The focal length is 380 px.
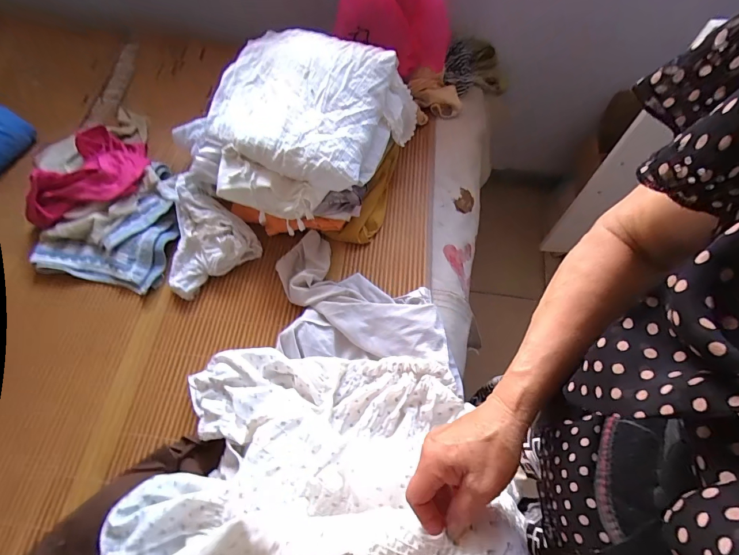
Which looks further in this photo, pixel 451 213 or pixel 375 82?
pixel 451 213

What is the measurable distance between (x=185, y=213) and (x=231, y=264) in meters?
0.137

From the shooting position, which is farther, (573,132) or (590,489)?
(573,132)

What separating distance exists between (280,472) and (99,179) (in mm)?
638

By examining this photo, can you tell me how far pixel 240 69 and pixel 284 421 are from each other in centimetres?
62.4

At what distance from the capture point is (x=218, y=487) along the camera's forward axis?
486 millimetres

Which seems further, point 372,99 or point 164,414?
point 372,99

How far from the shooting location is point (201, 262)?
2.203 feet

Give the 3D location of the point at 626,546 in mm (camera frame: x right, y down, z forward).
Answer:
(158, 165, 232)

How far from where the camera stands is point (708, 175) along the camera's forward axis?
19.1 cm

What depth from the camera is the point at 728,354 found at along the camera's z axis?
14.0 centimetres

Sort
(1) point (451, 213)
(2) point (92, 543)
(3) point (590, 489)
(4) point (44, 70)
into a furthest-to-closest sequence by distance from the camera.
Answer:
1. (4) point (44, 70)
2. (1) point (451, 213)
3. (2) point (92, 543)
4. (3) point (590, 489)

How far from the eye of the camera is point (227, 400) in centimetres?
56.3

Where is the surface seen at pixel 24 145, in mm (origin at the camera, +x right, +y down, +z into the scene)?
(-769, -294, 841)

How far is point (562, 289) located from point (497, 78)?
0.868 metres

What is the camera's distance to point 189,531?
0.479 meters

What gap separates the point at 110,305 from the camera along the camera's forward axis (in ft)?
2.214

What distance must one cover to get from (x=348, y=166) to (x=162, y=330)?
0.424m

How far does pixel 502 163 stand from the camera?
116.5 cm

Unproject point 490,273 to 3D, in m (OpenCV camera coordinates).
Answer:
(0.418, -0.013, 1.302)

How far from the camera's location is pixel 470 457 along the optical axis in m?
0.281

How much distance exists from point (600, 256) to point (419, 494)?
0.239m

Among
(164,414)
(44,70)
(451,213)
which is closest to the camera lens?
(164,414)
